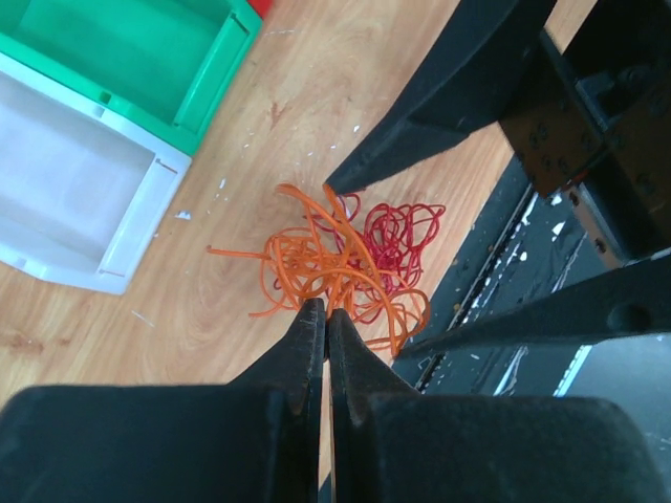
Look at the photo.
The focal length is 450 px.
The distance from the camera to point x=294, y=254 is 15.2 in.
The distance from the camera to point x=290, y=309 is 15.6 in.
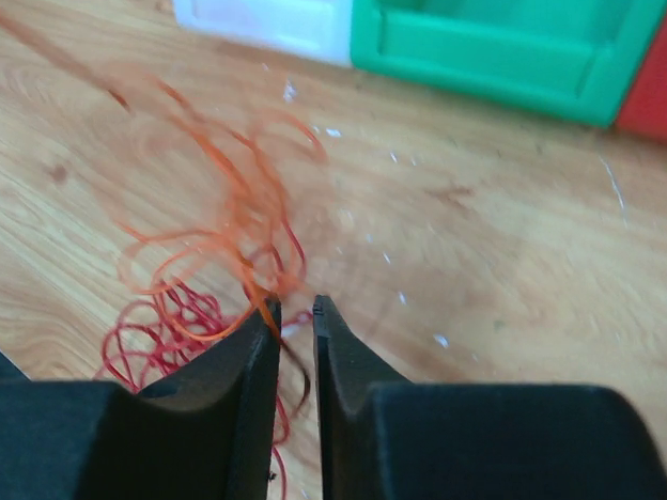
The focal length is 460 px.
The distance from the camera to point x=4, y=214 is 12.4 in.
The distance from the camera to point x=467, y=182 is 8.9 in.
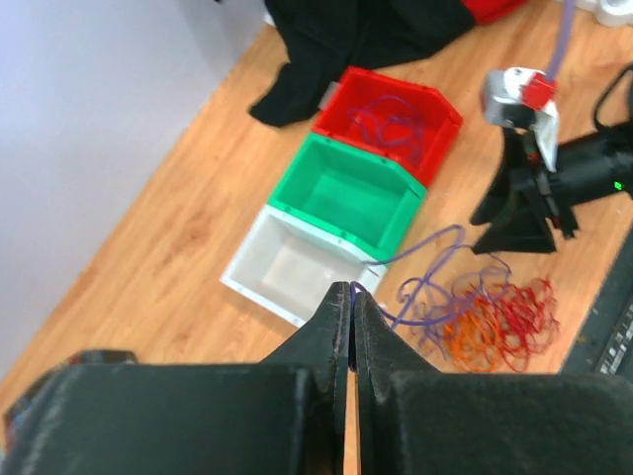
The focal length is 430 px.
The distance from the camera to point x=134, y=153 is 29.0 in.
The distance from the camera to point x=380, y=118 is 26.4 in.
